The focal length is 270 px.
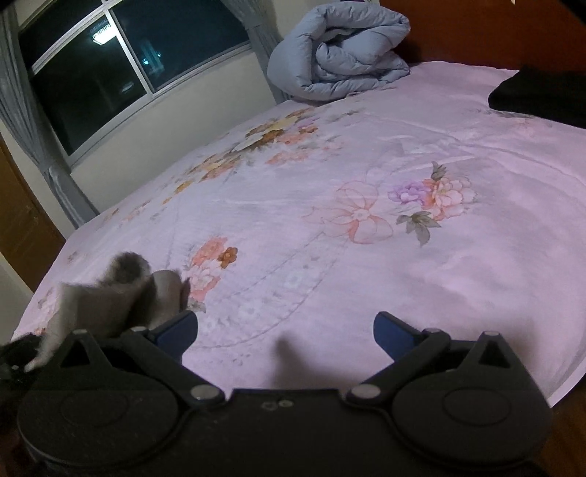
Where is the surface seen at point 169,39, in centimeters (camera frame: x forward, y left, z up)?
(125.7, 78.8, 139.7)

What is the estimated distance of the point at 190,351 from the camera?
23.2 cm

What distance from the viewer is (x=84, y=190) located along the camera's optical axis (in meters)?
1.515

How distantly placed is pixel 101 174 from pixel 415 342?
2.039m

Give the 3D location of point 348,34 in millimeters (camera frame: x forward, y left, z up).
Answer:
(670, -195, 714)

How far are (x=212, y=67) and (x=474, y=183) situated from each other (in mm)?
1754

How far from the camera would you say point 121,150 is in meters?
1.486

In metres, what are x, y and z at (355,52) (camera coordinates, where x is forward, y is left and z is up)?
(0.689, -0.217, 0.645)

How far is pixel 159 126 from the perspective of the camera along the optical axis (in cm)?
149.4

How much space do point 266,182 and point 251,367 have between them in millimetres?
330

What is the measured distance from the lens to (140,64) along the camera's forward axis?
50.60 inches

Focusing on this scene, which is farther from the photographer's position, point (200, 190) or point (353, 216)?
point (200, 190)

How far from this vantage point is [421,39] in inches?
26.53

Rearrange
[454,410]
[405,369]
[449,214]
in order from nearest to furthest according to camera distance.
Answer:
[454,410] → [405,369] → [449,214]

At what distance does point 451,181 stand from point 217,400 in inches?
11.99

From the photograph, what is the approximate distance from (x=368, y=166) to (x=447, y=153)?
0.115 metres

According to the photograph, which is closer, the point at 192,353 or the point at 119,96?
the point at 192,353

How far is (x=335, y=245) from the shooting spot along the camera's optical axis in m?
0.263

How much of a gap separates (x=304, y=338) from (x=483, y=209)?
204 mm

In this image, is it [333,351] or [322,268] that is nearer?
[333,351]

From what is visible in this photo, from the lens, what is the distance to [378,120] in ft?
1.597

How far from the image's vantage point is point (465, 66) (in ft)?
1.853

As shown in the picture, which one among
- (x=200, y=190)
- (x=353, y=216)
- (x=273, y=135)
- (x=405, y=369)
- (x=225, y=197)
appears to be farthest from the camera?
(x=273, y=135)
